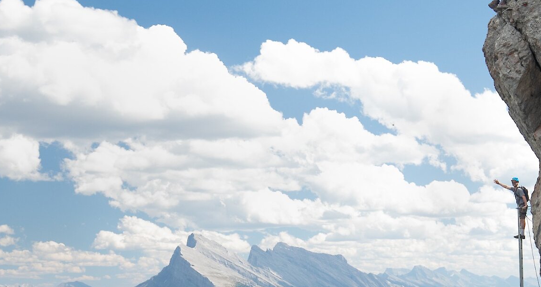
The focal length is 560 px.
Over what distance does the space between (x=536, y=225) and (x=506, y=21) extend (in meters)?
10.2

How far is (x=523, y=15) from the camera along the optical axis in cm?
2079

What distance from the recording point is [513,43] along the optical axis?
70.6 feet

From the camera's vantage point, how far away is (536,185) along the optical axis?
26810mm

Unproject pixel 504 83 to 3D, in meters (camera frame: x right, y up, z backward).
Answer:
(9.80, 2.46, -22.12)

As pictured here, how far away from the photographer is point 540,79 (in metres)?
21.6

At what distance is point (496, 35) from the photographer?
22444 mm

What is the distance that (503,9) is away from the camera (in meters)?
22.0

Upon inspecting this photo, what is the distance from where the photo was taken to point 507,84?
72.1 ft

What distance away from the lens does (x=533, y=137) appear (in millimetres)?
22982

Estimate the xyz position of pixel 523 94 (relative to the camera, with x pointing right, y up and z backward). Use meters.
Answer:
(10.53, 1.98, -21.92)

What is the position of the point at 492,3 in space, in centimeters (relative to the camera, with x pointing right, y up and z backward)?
(949, 580, -2285)

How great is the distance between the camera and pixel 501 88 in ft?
75.7
